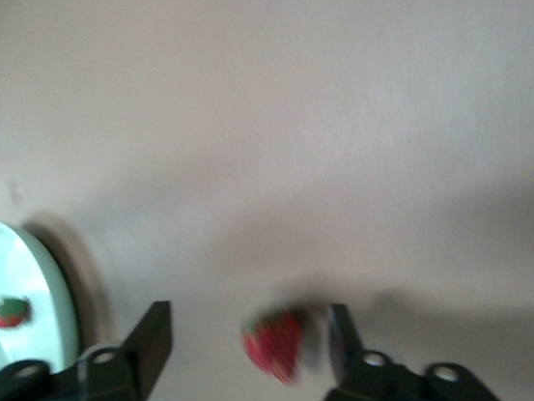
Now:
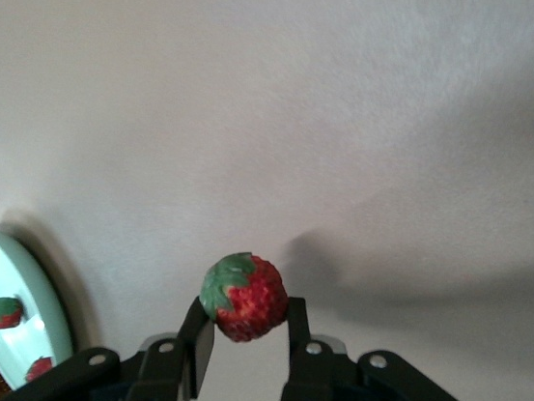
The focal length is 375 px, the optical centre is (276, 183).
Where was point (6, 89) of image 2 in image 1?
[67, 99]
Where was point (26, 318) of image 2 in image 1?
[28, 320]
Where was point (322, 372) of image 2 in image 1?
on the gripper
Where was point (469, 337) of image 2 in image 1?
out of view
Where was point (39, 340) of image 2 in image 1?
[38, 345]
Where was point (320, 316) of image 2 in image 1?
hidden
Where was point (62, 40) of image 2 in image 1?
[140, 68]
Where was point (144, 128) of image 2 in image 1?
[207, 165]
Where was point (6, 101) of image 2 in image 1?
[64, 110]
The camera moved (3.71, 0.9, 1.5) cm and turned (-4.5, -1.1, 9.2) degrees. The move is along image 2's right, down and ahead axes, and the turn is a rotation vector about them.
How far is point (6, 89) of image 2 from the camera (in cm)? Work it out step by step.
Same point in image 1: (67, 99)
Lens distortion: small
Corrected for the turn = (67, 99) rotated by (4.5, 1.1, -9.2) degrees = (60, 103)
Disparity in x = 60 − 6 = 54 px
Pixels from centre = 60 − 276 = -216 px
Depth = (focal length × move right − pixels from centre × move ahead) ÷ disparity = (375 × 3.71 − (-216) × 1.5) ÷ 54 = (1391.25 − (-324)) ÷ 54 = 1715.25 ÷ 54 = 31.8 cm
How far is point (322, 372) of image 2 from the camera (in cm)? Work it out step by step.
Same point in image 1: it moves with the camera, so can't triangulate
Estimated depth ≈ 10.5 cm
